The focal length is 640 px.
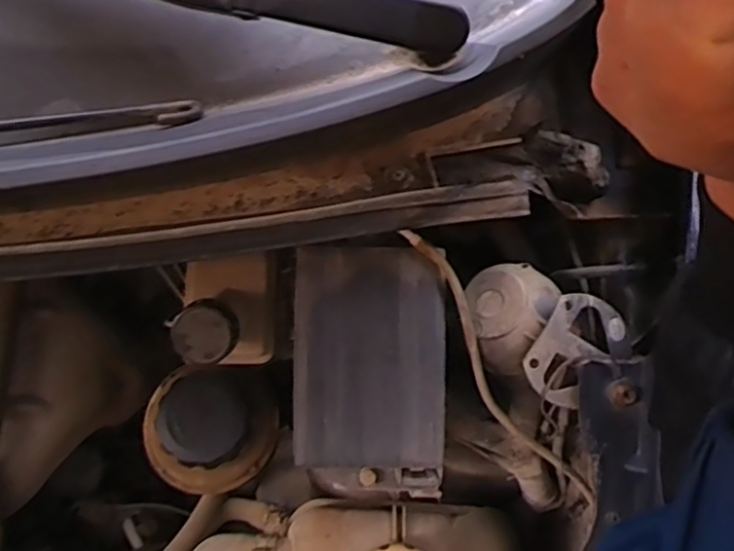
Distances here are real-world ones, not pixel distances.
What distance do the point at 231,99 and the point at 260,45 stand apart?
3.5cm

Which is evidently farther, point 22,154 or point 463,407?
point 463,407

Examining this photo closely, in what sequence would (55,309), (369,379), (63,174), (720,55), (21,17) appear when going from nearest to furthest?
(720,55) → (63,174) → (21,17) → (369,379) → (55,309)

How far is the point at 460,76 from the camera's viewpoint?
0.334 meters

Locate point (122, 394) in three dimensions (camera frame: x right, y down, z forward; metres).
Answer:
(-0.285, 0.139, 0.747)

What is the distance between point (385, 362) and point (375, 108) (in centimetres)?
16.1

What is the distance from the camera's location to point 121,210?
1.104 feet

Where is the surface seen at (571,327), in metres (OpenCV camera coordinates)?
(0.126, 0.032, 0.393)

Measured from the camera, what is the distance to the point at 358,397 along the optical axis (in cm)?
40.2

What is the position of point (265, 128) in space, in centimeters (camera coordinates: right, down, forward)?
(-5.0, -7.2, 31.5)

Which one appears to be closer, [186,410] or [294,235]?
[294,235]

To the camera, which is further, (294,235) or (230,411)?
(230,411)

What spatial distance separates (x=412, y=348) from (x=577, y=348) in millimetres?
100

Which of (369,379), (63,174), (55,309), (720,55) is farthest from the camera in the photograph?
(55,309)

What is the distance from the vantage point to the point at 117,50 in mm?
347

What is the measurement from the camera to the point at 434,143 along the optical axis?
0.368m

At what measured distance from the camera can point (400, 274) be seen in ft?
1.326

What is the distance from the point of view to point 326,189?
35.1 centimetres

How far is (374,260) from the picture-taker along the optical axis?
0.403 meters

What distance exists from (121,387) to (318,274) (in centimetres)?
44.2

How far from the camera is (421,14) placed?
13.43 inches

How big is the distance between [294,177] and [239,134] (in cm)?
5.0
